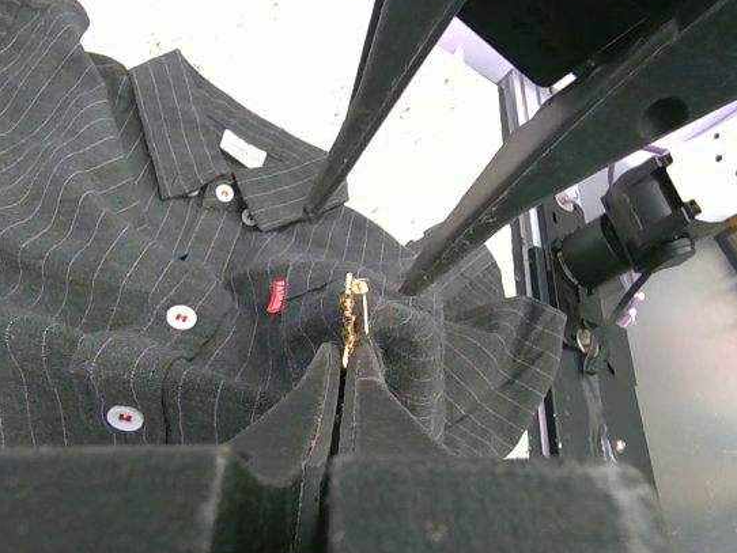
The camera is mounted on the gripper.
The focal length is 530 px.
Euclidean distance pixel (295,224) to pixel (726,523) (cm)	51
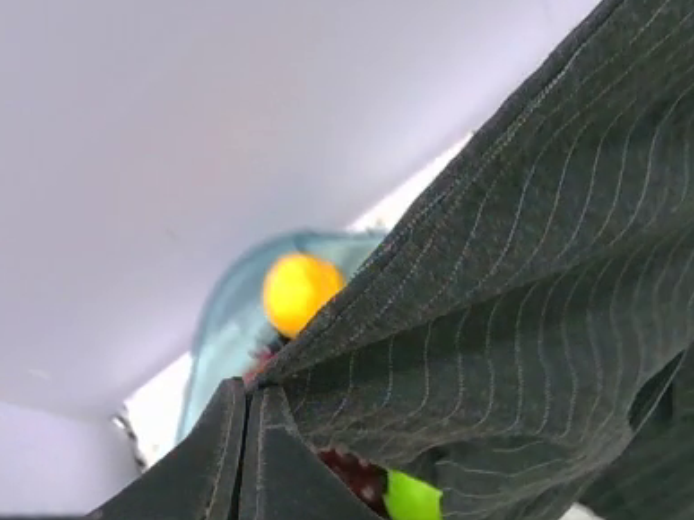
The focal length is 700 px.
Euclidean distance pixel (207,262) to pixel (676,296) (cm)	39
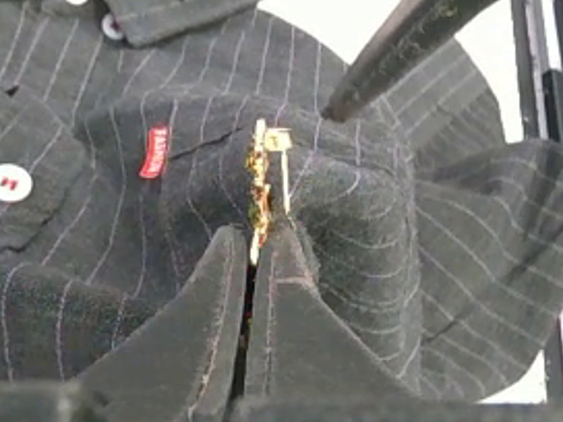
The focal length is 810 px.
Euclidean distance pixel (176,418) to pixel (245,346) (cm)	3
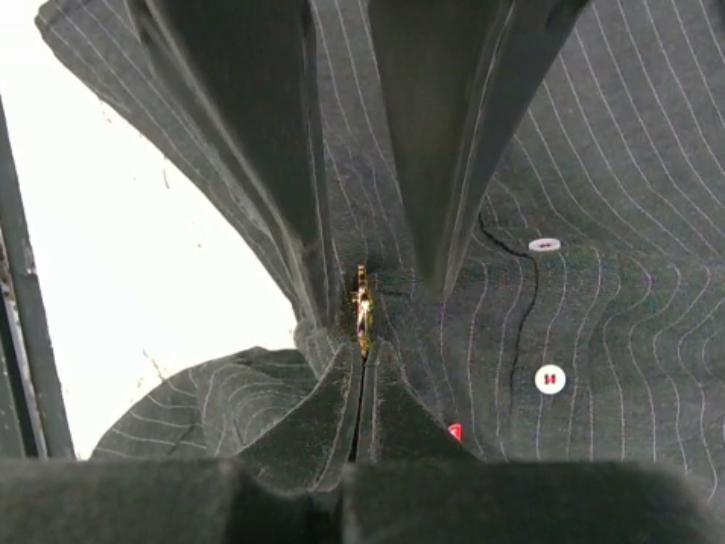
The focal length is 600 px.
Euclidean distance pixel (82,470) to pixel (76,421) (cm)	38
